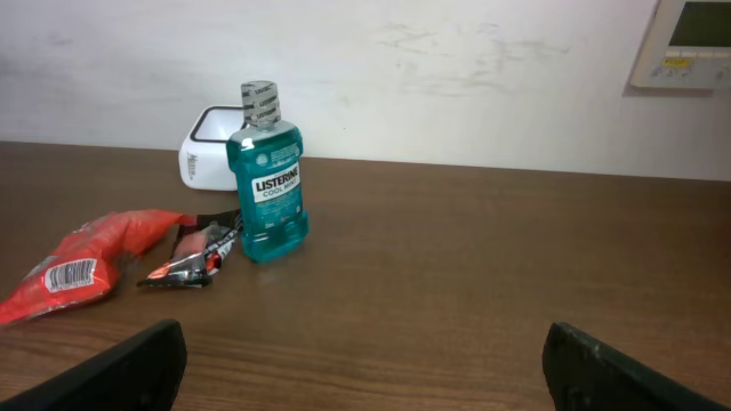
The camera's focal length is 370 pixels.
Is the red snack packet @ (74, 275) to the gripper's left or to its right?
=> My answer: left.
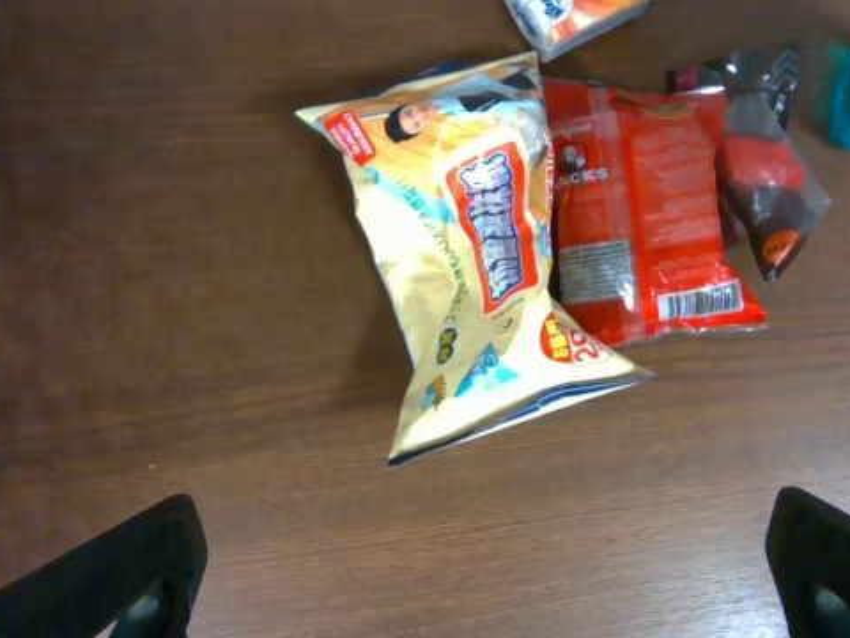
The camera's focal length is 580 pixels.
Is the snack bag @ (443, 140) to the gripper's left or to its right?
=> My answer: left.
